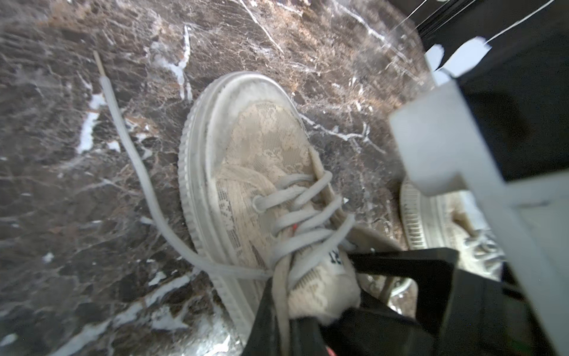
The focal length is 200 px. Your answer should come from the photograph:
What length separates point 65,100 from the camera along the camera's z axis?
0.388 ft

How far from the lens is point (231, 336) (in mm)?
130

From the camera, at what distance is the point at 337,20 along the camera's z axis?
336mm

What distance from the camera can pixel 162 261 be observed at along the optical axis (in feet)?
0.400

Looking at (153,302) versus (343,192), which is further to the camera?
(343,192)

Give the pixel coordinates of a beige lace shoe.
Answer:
(261, 147)

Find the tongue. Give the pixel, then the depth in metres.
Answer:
[323,286], 0.072 metres

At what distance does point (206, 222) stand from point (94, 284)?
0.201ft

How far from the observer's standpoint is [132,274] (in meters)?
0.113

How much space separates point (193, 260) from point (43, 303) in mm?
66

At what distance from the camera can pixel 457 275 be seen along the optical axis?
0.290 feet

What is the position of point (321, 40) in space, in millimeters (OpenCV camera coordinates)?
(61, -179, 290)

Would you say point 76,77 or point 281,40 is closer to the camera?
point 76,77

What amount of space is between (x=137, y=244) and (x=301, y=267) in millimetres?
102

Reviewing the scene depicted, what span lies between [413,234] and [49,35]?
14.58 inches

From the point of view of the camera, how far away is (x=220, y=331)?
0.128 meters

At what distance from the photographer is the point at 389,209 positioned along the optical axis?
0.263 metres

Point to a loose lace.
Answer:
(129, 147)

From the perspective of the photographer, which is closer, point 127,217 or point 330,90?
point 127,217

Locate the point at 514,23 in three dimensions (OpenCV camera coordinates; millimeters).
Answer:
(565, -333, 477)
